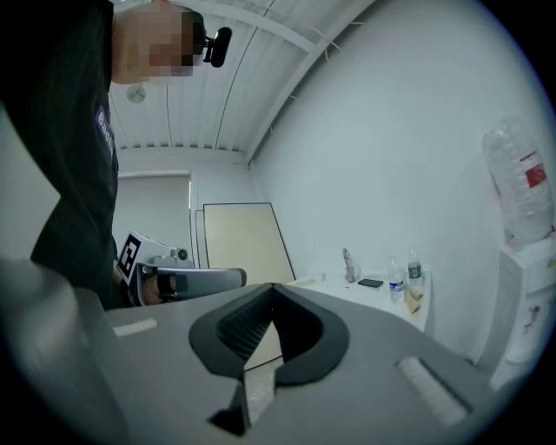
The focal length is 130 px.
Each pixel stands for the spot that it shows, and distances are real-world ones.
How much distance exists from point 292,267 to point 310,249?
427mm

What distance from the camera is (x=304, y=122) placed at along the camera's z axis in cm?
117.0

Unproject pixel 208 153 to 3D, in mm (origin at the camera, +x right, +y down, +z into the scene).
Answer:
(-1188, -1160, 1993)

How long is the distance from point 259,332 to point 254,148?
7.767ft

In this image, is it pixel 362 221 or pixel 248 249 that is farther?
pixel 248 249

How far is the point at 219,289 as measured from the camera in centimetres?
12.9

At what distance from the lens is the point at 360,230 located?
2.692ft

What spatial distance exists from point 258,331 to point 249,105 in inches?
82.33

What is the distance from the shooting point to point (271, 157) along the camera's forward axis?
1.768m

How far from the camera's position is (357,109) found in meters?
0.694

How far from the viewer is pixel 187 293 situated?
11.6 centimetres

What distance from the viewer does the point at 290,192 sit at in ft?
4.810

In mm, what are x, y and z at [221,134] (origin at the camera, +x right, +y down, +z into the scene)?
(-881, -1346, 1757)

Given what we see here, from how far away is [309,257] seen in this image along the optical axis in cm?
127.2

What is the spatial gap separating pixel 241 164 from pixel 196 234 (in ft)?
4.893

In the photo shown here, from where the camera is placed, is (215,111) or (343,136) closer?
(343,136)

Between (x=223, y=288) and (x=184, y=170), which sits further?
(x=184, y=170)

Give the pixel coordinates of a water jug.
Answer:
(521, 178)
